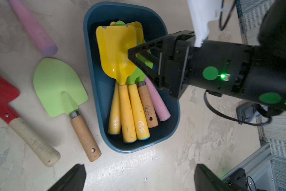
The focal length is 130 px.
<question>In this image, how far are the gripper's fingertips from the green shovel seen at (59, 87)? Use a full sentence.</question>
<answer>The separation between the fingertips and the green shovel seen at (59, 87) measures 212 millimeters.</answer>
